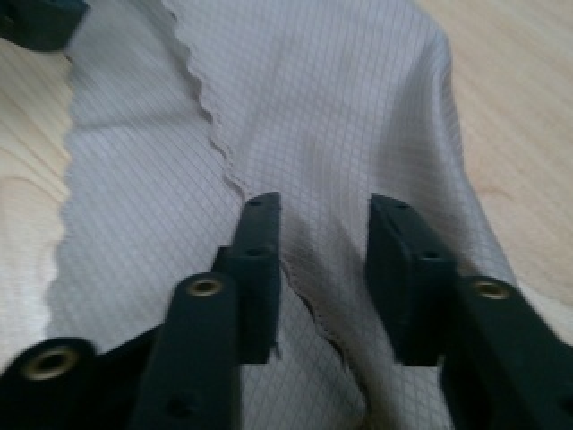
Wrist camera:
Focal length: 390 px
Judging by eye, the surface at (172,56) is 0.144 metres from the camera.
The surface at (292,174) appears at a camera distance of 0.115 metres.
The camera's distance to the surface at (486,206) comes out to 0.129 metres.
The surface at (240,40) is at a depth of 0.130 metres.
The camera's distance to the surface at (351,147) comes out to 0.121 metres.
